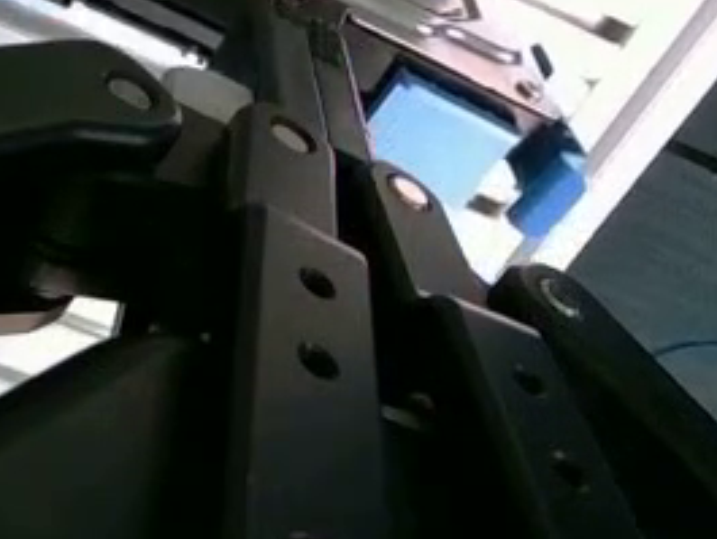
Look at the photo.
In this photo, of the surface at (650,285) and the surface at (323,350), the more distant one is the surface at (650,285).
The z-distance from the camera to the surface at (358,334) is 3.7 inches.
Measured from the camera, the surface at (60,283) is 4.3 inches away.
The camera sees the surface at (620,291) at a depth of 60.5 inches.
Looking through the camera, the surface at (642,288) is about 60.4 inches away.
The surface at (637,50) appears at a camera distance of 14.7 inches.
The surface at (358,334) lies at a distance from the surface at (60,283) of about 1.3 inches.
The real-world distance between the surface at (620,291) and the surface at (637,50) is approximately 47.0 inches.
